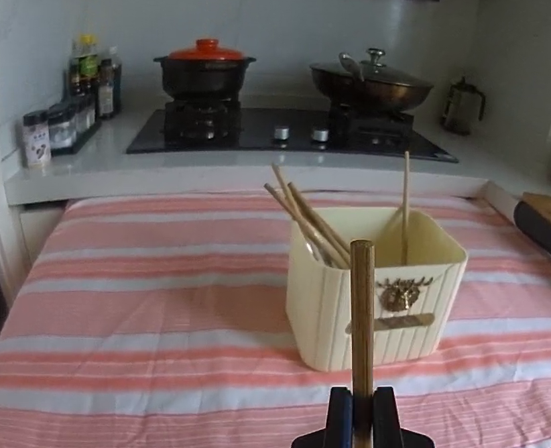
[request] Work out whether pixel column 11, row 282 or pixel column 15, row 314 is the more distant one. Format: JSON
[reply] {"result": "pixel column 11, row 282"}
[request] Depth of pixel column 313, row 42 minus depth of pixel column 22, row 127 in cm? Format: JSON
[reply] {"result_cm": 48.6}
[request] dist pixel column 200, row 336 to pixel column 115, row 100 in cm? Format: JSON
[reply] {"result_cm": 94.1}
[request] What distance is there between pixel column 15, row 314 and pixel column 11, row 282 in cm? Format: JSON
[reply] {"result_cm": 35.5}
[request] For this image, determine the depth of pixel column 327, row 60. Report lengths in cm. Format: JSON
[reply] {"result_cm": 124.6}
